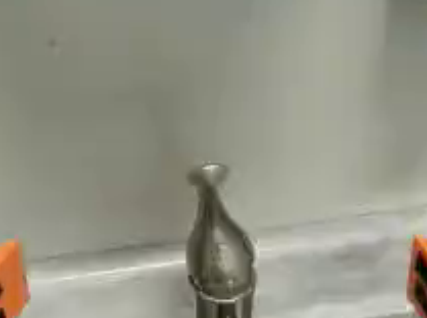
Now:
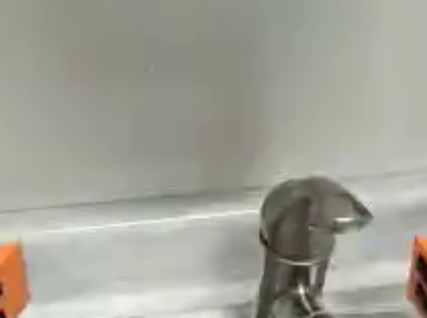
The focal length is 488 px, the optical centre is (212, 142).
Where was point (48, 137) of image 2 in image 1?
[0, 197]
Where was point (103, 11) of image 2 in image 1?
[49, 84]
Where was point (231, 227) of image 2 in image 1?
[175, 276]
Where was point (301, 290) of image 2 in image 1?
out of view
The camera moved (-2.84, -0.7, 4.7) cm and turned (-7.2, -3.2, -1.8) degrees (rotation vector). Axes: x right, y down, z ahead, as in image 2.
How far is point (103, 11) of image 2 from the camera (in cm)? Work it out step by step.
In image 1: (49, 84)
Lens distortion: small
With the camera's turn undone = (49, 84) rotated by (7.2, 3.2, 1.8) degrees = (78, 17)
Disparity in x = 78 - 103 = -25 px
Pixels from centre = 78 - 212 = -134 px
Depth = (focal length × move right - pixels from centre × move ahead) / disparity = (488 × (-2.84) - (-134) × 4.7) / (-25) = (-1385.92 - (-629.8)) / (-25) = -756.12 / (-25) = 30.2 cm
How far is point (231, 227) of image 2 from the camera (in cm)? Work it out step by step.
In image 1: (175, 276)
Lens distortion: small
With the camera's turn undone = (175, 276) rotated by (7.2, 3.2, 1.8) degrees = (200, 211)
Disparity in x = 200 - 231 = -31 px
Pixels from centre = 200 - 212 = -12 px
Depth = (focal length × move right - pixels from centre × move ahead) / disparity = (488 × (-2.84) - (-12) × 4.7) / (-31) = (-1385.92 - (-56.4)) / (-31) = -1329.52 / (-31) = 42.9 cm
